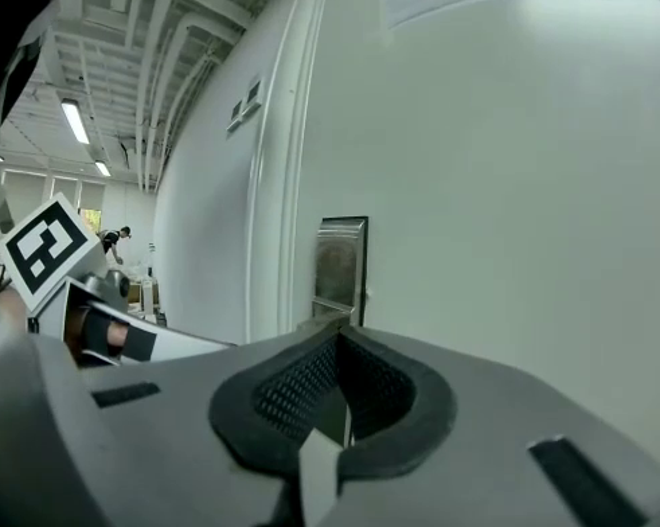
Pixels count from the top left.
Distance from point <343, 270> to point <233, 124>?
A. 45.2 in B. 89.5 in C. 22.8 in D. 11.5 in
C. 22.8 in
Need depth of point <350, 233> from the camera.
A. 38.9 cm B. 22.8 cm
B. 22.8 cm
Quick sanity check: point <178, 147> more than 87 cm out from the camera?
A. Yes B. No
A. Yes
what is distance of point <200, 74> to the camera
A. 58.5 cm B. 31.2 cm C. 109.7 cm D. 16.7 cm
C. 109.7 cm
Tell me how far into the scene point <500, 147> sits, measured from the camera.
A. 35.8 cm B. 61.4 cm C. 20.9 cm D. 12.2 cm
D. 12.2 cm
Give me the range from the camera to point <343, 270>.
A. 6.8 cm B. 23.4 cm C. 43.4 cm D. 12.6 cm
B. 23.4 cm
